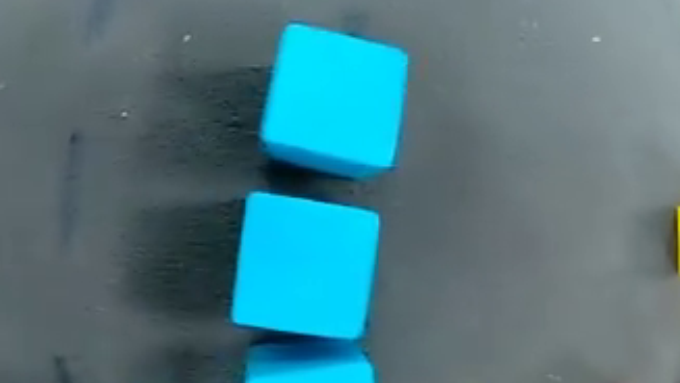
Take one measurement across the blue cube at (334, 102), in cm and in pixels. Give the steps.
True size ≈ 3.0 cm
Endpoints: (269, 89), (399, 116)
Size in pixels = √((399 - 269)² + (116 - 89)²) = 133 px
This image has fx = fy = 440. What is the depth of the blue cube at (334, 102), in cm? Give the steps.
Distance from the camera = focal length × true size / size in pixels = 440 × 3.0 / 133 = 9.9 cm
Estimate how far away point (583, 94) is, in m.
0.13
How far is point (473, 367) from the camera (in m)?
0.13
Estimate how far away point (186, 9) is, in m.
0.12
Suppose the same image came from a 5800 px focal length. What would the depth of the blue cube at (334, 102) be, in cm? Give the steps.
Distance from the camera = focal length × true size / size in pixels = 5800 × 3.0 / 133 = 130.8 cm
